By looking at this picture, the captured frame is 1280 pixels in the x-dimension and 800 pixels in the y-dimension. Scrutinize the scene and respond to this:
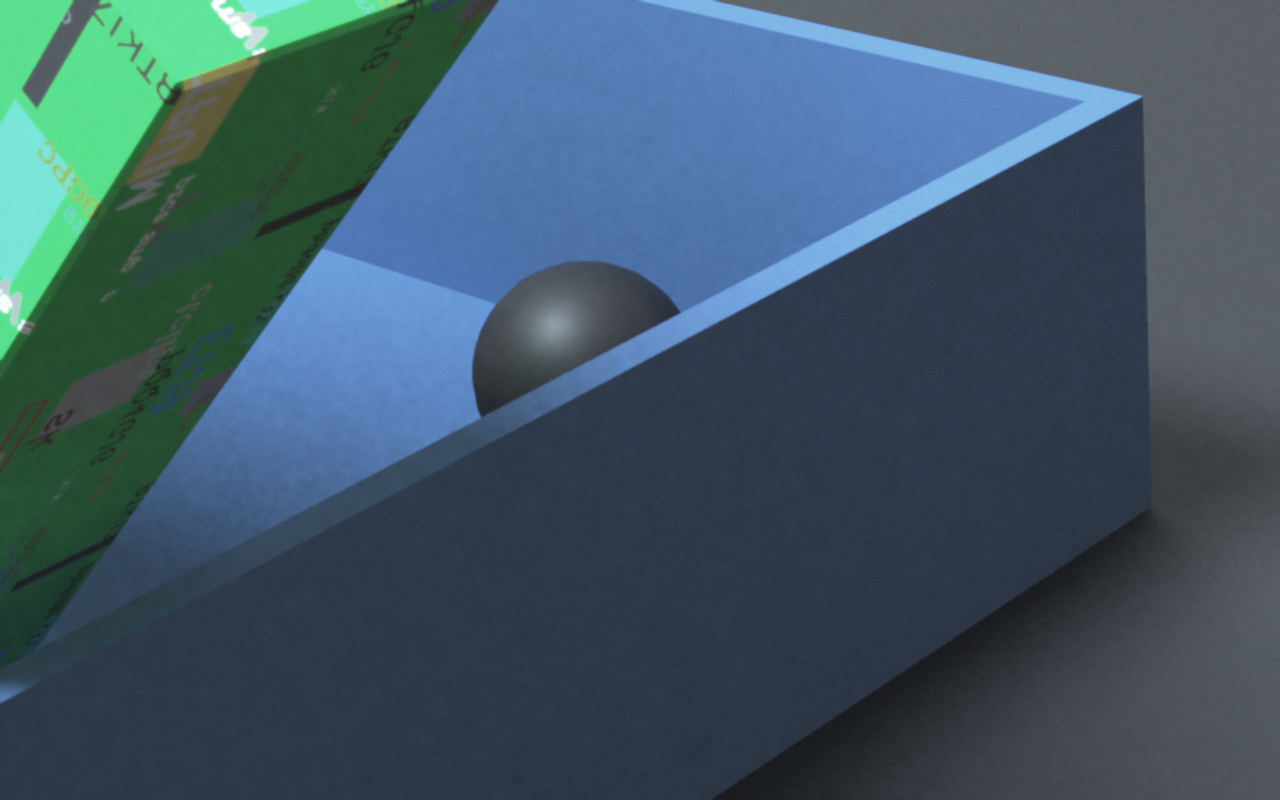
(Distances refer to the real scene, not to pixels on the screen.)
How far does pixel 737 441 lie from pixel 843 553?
0.035 metres

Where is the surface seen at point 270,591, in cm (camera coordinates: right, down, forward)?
(-4.7, 2.4, 42.2)

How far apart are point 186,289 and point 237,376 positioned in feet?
0.879

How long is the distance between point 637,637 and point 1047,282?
10.0 centimetres

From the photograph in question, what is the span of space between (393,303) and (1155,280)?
15.2 centimetres

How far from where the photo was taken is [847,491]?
19.93 inches

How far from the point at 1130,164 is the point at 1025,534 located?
63mm

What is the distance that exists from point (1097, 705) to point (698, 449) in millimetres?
83

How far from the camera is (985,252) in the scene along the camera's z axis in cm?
51.7

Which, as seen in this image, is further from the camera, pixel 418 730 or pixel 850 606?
pixel 850 606

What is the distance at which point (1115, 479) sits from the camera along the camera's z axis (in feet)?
1.840

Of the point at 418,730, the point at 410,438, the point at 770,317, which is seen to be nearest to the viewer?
the point at 418,730

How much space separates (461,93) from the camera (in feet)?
2.124

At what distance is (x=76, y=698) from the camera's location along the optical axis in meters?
0.402

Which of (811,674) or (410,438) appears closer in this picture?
(811,674)

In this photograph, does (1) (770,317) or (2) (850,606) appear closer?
(1) (770,317)

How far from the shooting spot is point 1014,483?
1.768 ft

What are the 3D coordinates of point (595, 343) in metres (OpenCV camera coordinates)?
(-0.008, -0.010, 0.566)

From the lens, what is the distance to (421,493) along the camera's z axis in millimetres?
438

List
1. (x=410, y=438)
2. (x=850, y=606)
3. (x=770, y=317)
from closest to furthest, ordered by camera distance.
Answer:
(x=770, y=317) < (x=850, y=606) < (x=410, y=438)

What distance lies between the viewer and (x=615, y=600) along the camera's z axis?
0.472m

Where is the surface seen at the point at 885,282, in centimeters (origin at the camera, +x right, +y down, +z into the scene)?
(3.7, -1.8, 50.0)

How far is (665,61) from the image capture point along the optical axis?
60.4 centimetres
